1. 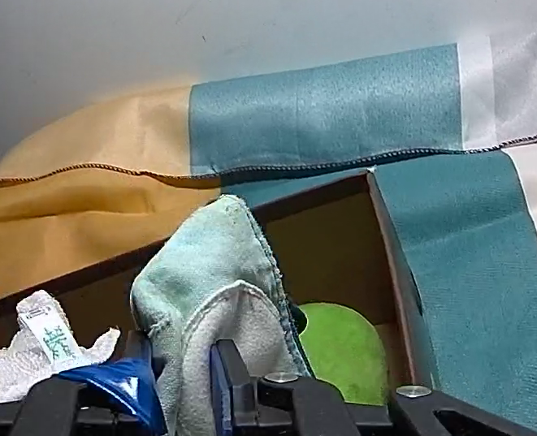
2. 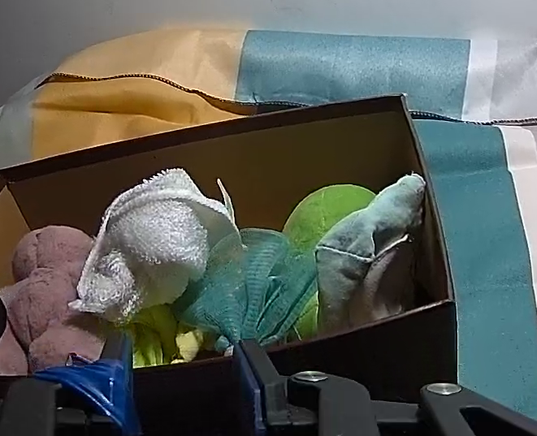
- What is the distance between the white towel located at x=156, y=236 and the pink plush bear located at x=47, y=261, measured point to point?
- The estimated distance from the pink plush bear located at x=47, y=261 to the white towel located at x=156, y=236 is 96 mm.
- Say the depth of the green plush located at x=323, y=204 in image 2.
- The z-distance from the camera to the green plush located at x=323, y=204 in image 2 is 384 mm.
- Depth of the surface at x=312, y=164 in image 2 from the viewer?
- The camera is separated from the surface at x=312, y=164 in image 2 by 441 mm.
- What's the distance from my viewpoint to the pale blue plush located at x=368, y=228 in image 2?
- From the lens, the pale blue plush located at x=368, y=228 in image 2 is about 284 mm away.
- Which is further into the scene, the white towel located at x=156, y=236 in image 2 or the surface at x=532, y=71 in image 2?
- In terms of distance to the camera, between the white towel located at x=156, y=236 in image 2 and the surface at x=532, y=71 in image 2 the larger belongs to the surface at x=532, y=71 in image 2.
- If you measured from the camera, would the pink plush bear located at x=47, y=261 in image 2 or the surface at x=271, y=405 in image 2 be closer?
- Between the pink plush bear located at x=47, y=261 in image 2 and the surface at x=271, y=405 in image 2, the one closer to the camera is the surface at x=271, y=405 in image 2.
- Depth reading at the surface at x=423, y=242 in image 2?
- The range from the camera to the surface at x=423, y=242 in image 2 is 318 mm.
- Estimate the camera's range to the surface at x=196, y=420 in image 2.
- The camera's distance to the surface at x=196, y=420 in image 2 comes out to 275 mm.
